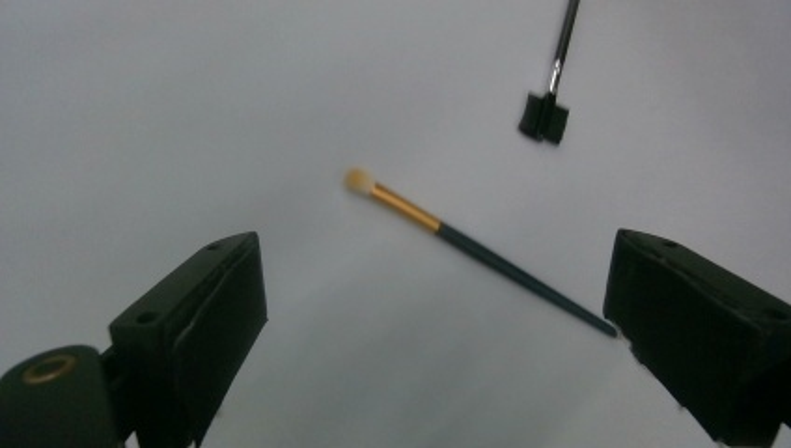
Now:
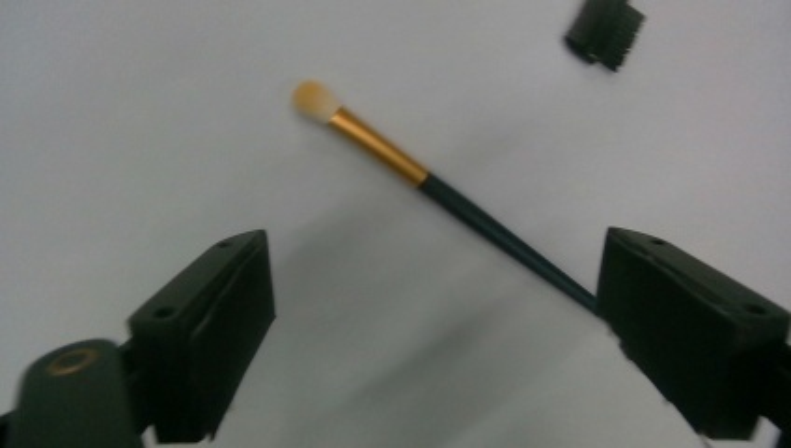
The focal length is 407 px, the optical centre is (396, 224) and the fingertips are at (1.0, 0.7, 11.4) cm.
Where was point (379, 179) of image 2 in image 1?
[406, 231]
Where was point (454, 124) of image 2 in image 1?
[454, 188]
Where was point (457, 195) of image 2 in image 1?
[465, 237]
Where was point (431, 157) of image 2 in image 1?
[441, 212]
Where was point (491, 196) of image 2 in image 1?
[490, 238]
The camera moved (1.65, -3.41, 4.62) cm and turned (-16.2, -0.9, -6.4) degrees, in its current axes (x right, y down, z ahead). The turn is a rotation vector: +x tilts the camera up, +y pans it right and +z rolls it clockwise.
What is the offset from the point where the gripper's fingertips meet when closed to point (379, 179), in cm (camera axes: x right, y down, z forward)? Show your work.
Same point in image 1: (406, 231)
Lens distortion: small
Corrected for the turn = (406, 231) rotated by (16.2, 0.9, 6.4) degrees = (419, 115)
Parallax in y = 115 - 179 = -64 px
Pixels from centre = 115 - 224 = -109 px
Depth = (focal length · move down - pixels from centre · move ahead) / parallax = (407 · (-3.41) - (-109) · 4.62) / (-64) = (-1387.87 - (-503.58)) / (-64) = -884.29 / (-64) = 13.8 cm
Right of the camera = (x - centre x) · depth / focal length = (379 - 396) · 13.8 / 407 = -0.6 cm
Down from the camera = (y - centre y) · depth / focal length = (179 - 224) · 13.8 / 407 = -1.5 cm
Offset = (right, down, depth) - fingertips = (-0.6, -1.5, 13.8) - (1.0, 0.7, 11.4) = (-1.6, -2.2, 2.4) cm
Between the fingers? no
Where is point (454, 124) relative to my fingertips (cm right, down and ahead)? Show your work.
Same point in image 1: (454, 188)
Lens distortion: small
Corrected for the turn = (454, 188) rotated by (16.2, 0.9, 6.4) degrees = (475, 74)
Parallax in y = 74 - 124 = -50 px
Pixels from centre = 74 - 224 = -150 px
Depth = (focal length · move down - pixels from centre · move ahead) / parallax = (407 · (-3.41) - (-150) · 4.62) / (-50) = (-1387.87 - (-693)) / (-50) = -694.87 / (-50) = 13.9 cm
Right of the camera = (x - centre x) · depth / focal length = (454 - 396) · 13.9 / 407 = 2.0 cm
Down from the camera = (y - centre y) · depth / focal length = (124 - 224) · 13.9 / 407 = -3.4 cm
Offset = (right, down, depth) - fingertips = (2.0, -3.4, 13.9) - (1.0, 0.7, 11.4) = (1.0, -4.1, 2.5) cm
Between the fingers? no
